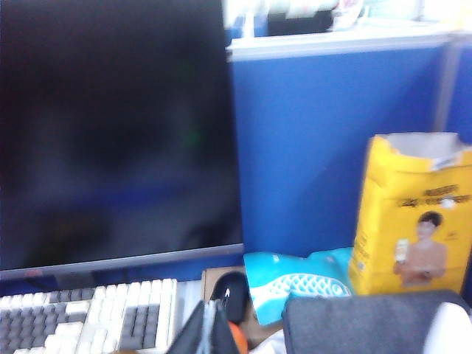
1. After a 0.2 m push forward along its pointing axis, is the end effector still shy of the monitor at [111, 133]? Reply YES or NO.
YES
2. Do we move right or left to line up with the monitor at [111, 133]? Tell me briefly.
Confirmed: left.
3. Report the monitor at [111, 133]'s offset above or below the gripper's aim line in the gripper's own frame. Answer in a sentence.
Go 0.088 m down.
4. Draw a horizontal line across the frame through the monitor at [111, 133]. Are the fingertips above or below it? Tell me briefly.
The fingertips appear below the monitor at [111, 133] in the frame.
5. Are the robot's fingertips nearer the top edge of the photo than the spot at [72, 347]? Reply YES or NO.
YES.
